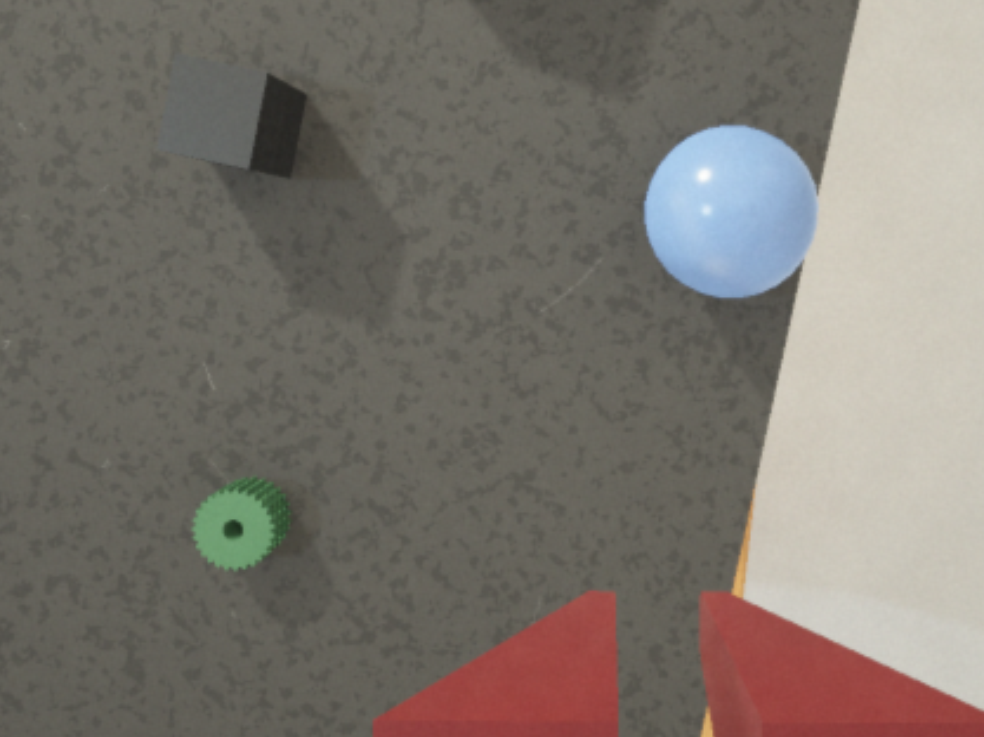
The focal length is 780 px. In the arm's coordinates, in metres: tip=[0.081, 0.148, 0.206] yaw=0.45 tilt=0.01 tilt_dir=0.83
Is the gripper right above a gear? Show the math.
Gear: at (241, 523)
Spot straight below the gripper: (633, 462)
Gap right in the image ≈ -0.140 m
Gap up in the image ≈ -0.017 m
Image right, in the arm's axes = (cos(yaw), sin(yaw)) = (cos(0.45), sin(0.45)) = (0.900, 0.435)
Image up, in the arm's axes = (-sin(yaw), cos(yaw)) = (-0.435, 0.900)
Move = gap right * image right + gap up * image up = -0.140 * (0.900, 0.435) + (-0.017) * (-0.435, 0.900) = (-0.119, -0.076) m
Target = tip + move = (0.081, 0.148) + (-0.119, -0.076) = (-0.038, 0.072) m
Length of the move = sqrt((-0.119)^2 + (-0.076)^2) = 0.141 m
Lined up (within 0.02 m)? 0.141 >= 0.02, so no
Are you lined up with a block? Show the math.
Block: at (232, 116)
Spot straight below the gripper: (633, 462)
Gap right in the image ≈ -0.131 m
Gap up in the image ≈ 0.123 m
Image right, in the arm's axes = (cos(yaw), sin(yaw)) = (cos(0.45), sin(0.45)) = (0.900, 0.435)
Image up, in the arm's axes = (-sin(yaw), cos(yaw)) = (-0.435, 0.900)
Move = gap right * image right + gap up * image up = -0.131 * (0.900, 0.435) + 0.123 * (-0.435, 0.900) = (-0.171, 0.054) m
Target = tip + move = (0.081, 0.148) + (-0.171, 0.054) = (-0.090, 0.202) m
Length of the move = sqrt((-0.171)^2 + 0.054^2) = 0.179 m
Lined up (within 0.02 m)? 0.179 >= 0.02, so no
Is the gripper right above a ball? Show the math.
Ball: at (732, 211)
Spot straight below the gripper: (633, 462)
Gap right in the image ≈ 0.027 m
Gap up in the image ≈ 0.090 m
Image right, in the arm's axes = (cos(yaw), sin(yaw)) = (cos(0.45), sin(0.45)) = (0.900, 0.435)
Image up, in the arm's axes = (-sin(yaw), cos(yaw)) = (-0.435, 0.900)
Move = gap right * image right + gap up * image up = 0.027 * (0.900, 0.435) + 0.090 * (-0.435, 0.900) = (-0.015, 0.093) m
Target = tip + move = (0.081, 0.148) + (-0.015, 0.093) = (0.066, 0.241) m
Length of the move = sqrt((-0.015)^2 + 0.093^2) = 0.094 m
Lined up (within 0.02 m)? 0.094 >= 0.02, so no
